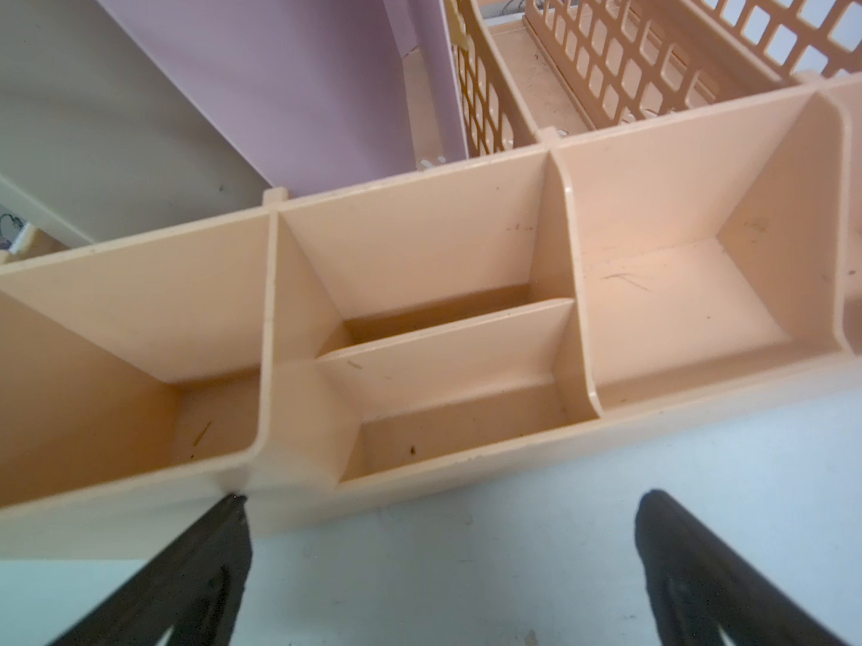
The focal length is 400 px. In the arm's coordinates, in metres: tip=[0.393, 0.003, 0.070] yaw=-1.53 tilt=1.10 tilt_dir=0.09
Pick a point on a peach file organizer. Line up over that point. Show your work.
Peach file organizer: pixel (437, 227)
Where the gripper would land: (464, 539)
Error right in the picture ≈ 0.000 m
Error up in the picture ≈ 0.068 m
Picture right, in the arm's axes = (cos(yaw), sin(yaw)) = (cos(-1.53), sin(-1.53)) = (0.041, -0.999)
Picture up, in the arm's axes = (-sin(yaw), cos(yaw)) = (0.999, 0.041)
Move = error right × picture right + error up × picture up = 0.000 × (0.041, -0.999) + 0.068 × (0.999, 0.041) = (0.068, 0.003) m
New position = tip + move = (0.393, 0.003) + (0.068, 0.003) = (0.461, 0.006) m
Distance to move = √(0.068² + 0.003²) = 0.068 m
Lined up before the move (within 0.02 m)? 0.068 ≥ 0.02, so no
